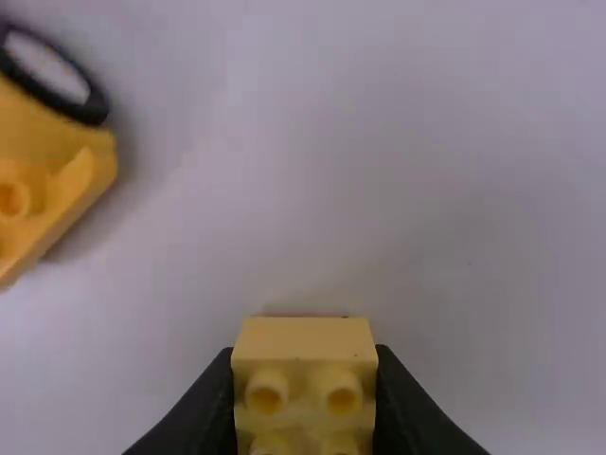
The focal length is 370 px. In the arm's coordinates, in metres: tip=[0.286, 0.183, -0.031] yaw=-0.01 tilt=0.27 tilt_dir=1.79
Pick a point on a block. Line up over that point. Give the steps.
Block: at (305, 336)
Going straight down, the gripper lands at: (306, 368)
Error right in the picture ≈ 0.000 m
Error up in the picture ≈ 0.013 m
Picture right, in the arm's axes = (cos(yaw), sin(yaw)) = (cos(-0.01), sin(-0.01)) = (1.000, -0.010)
Picture up, in the arm's axes = (-sin(yaw), cos(yaw)) = (0.010, 1.000)
Move = error right × picture right + error up × picture up = 0.000 × (1.000, -0.010) + 0.013 × (0.010, 1.000) = (0.000, 0.013) m
New position = tip + move = (0.286, 0.183) + (0.000, 0.013) = (0.286, 0.196) m
Distance to move = √(0.000² + 0.013²) = 0.013 m
Already lined up (within 0.02 m)? 0.013 < 0.02, so yes
